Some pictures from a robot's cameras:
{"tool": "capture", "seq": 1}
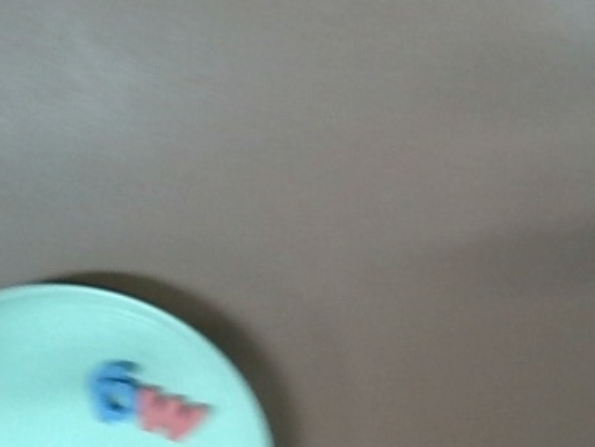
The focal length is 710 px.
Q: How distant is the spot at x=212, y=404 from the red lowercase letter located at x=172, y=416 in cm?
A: 2.2
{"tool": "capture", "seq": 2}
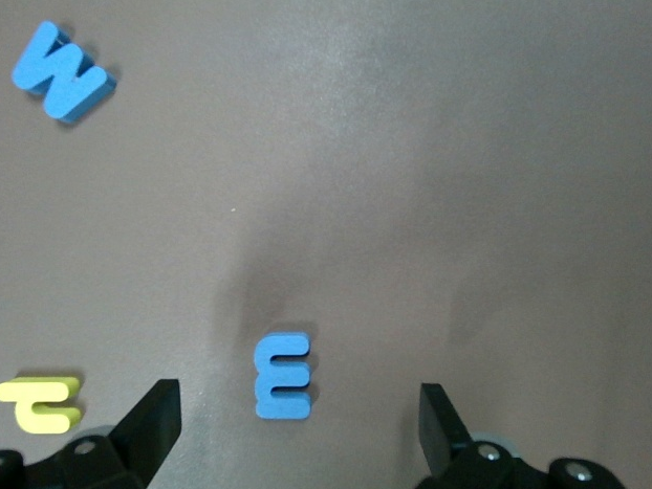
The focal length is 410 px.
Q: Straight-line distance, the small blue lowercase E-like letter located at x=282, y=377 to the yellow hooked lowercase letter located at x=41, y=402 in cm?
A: 11.4
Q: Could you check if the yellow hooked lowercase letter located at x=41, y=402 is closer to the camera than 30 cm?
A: yes
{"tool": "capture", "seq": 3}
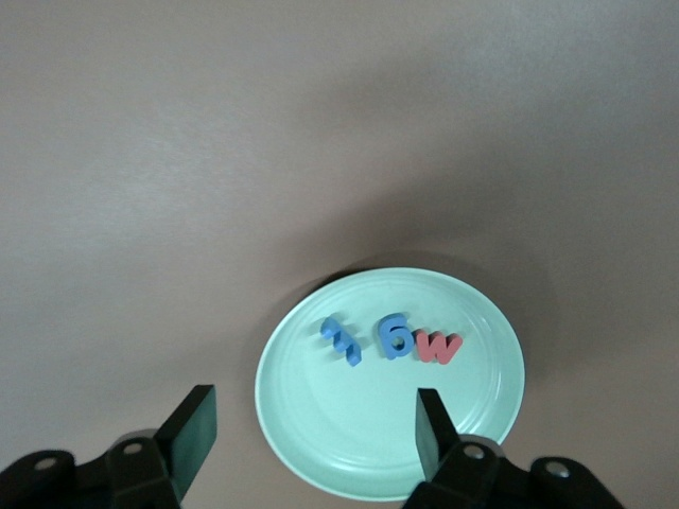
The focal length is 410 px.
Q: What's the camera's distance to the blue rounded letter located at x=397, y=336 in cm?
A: 30.6
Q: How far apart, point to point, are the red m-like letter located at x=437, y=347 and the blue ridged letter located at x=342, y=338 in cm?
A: 7.4
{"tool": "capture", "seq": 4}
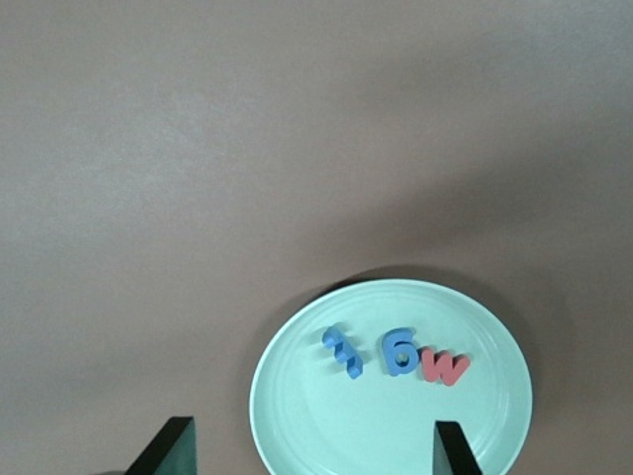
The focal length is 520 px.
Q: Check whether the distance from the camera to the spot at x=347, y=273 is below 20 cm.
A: no
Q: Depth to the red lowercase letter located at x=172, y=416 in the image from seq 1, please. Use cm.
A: 39.3
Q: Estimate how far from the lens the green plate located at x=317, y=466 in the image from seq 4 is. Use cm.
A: 38.8
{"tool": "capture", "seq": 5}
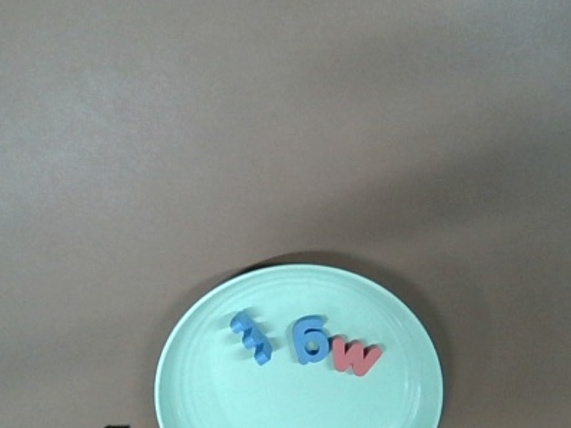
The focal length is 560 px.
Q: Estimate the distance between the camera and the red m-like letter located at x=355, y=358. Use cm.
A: 38.8
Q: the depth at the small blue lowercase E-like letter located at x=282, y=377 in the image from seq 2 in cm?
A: 17.4
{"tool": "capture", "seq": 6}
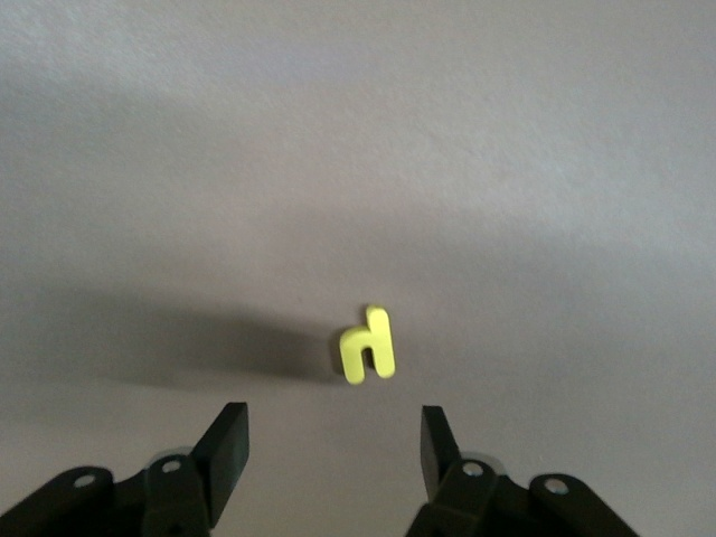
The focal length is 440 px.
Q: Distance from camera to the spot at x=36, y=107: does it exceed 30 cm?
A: no
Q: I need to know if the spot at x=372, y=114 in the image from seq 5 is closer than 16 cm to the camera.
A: no
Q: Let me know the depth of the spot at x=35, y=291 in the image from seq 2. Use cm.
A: 18.6
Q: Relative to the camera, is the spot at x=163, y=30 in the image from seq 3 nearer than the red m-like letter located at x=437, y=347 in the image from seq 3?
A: yes
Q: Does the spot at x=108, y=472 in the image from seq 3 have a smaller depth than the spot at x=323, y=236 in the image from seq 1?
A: yes
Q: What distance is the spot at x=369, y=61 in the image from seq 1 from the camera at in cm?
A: 35.7
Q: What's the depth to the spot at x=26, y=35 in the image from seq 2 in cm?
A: 18.6
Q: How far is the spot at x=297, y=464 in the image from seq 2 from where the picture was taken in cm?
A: 18.1
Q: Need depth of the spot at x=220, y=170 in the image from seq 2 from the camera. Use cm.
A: 18.2
